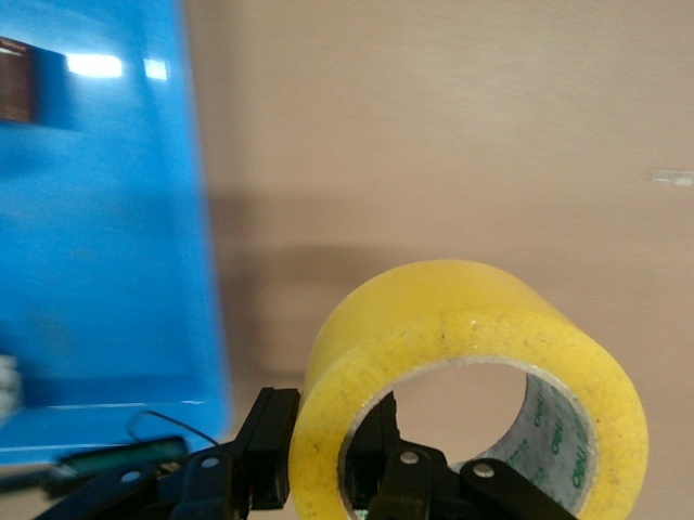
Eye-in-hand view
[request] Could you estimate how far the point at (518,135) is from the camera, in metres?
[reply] The depth is 0.265m.
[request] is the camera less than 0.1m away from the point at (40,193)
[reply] No
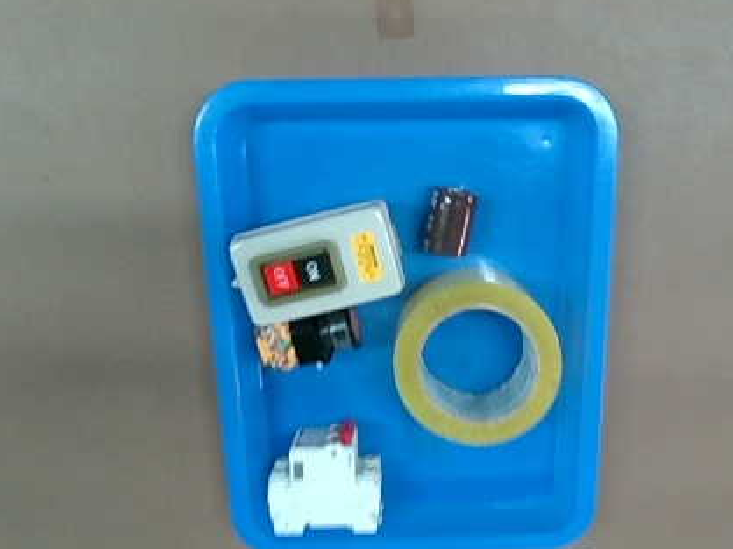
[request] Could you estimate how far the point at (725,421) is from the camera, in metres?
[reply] The depth is 0.486m.
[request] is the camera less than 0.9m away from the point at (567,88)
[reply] Yes
